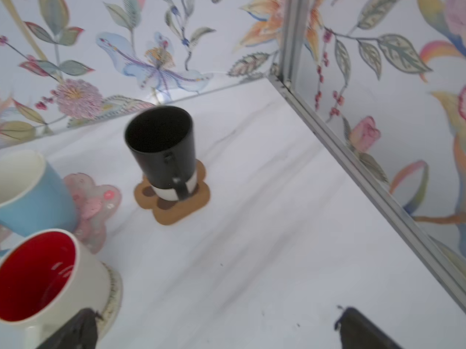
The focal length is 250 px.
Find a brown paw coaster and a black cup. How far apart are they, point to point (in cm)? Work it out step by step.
Brown paw coaster: at (169, 211), depth ≈ 35.9 cm
Black cup: at (159, 131), depth ≈ 35.4 cm
Gap across the image ≈ 10.8 cm
Depth gap = 35.9 - 35.4 = 0.5 cm
Distance = sqrt(gap across the image^2 + depth gap^2) = sqrt(10.8^2 + 0.5^2) = 10.8 cm
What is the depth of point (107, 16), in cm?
44.8
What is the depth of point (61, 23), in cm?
43.5
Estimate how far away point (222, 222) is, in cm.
34.6
